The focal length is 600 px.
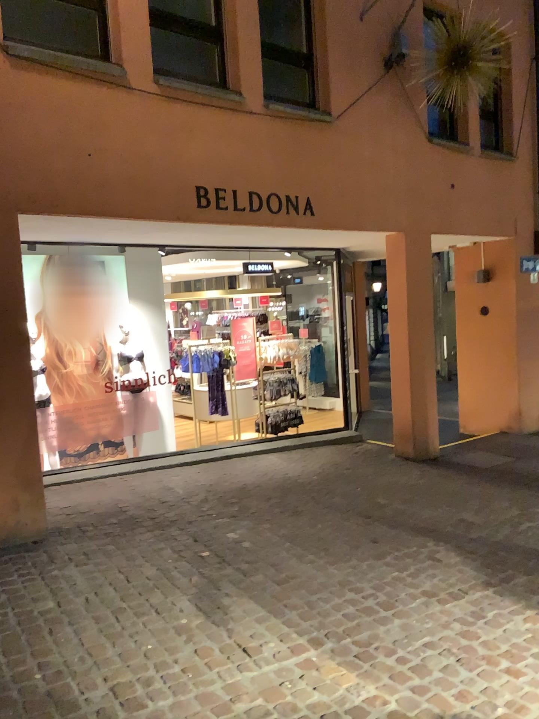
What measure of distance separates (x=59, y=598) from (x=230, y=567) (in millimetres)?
1001

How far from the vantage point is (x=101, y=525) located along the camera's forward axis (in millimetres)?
4277

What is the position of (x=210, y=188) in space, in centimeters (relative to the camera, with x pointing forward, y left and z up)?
(492, 48, 135)

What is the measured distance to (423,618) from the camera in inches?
121

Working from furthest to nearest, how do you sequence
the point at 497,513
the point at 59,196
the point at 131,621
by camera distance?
the point at 497,513 → the point at 59,196 → the point at 131,621

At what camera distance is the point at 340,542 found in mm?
4105

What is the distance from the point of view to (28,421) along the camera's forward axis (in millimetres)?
3998

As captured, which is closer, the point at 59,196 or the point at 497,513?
the point at 59,196

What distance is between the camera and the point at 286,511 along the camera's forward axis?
4.73 m

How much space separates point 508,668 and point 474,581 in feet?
3.04

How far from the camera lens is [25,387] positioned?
3.98 m

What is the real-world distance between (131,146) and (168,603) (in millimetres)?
3201

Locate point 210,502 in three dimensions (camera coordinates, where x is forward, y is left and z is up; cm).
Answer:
(489, 47, -124)

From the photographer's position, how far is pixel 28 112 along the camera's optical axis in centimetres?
394

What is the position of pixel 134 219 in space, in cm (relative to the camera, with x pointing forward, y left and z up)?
(450, 101, 100)

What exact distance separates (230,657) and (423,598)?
1209mm

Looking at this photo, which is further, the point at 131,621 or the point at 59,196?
the point at 59,196

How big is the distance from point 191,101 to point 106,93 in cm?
75

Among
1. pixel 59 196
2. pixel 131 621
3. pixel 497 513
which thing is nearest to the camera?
pixel 131 621

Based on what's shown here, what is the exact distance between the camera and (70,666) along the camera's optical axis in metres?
2.56

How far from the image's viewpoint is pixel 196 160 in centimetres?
484

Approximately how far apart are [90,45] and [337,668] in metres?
4.18
